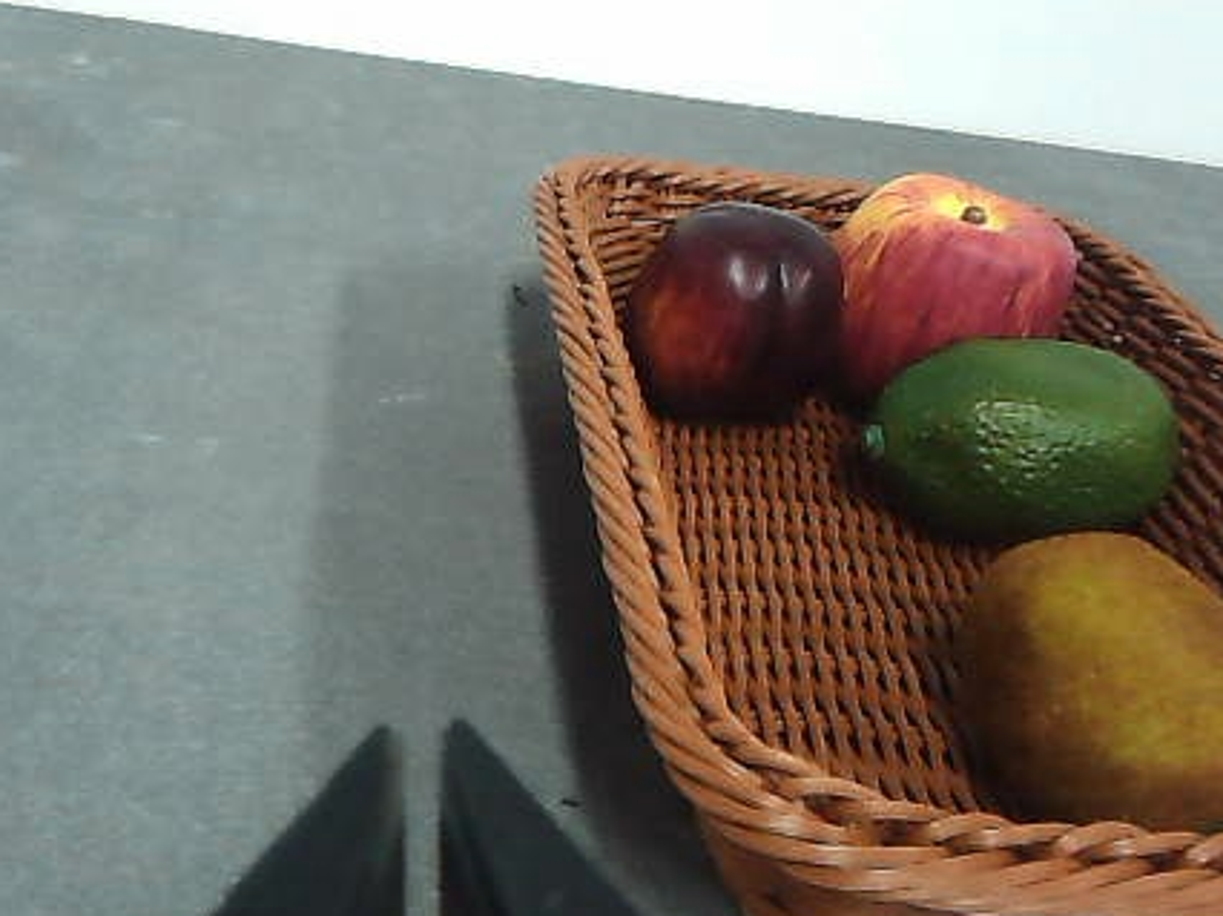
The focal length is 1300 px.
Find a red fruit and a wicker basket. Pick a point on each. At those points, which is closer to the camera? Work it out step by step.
Red fruit: pixel (736, 297), depth ≈ 36.6 cm
Wicker basket: pixel (788, 613), depth ≈ 32.4 cm
Comparison: 32.4 < 36.6
Closer: wicker basket
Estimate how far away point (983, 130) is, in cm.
73.5
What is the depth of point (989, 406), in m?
0.337
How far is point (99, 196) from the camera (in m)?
0.500
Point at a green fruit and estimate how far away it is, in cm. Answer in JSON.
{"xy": [997, 435], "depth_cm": 33.4}
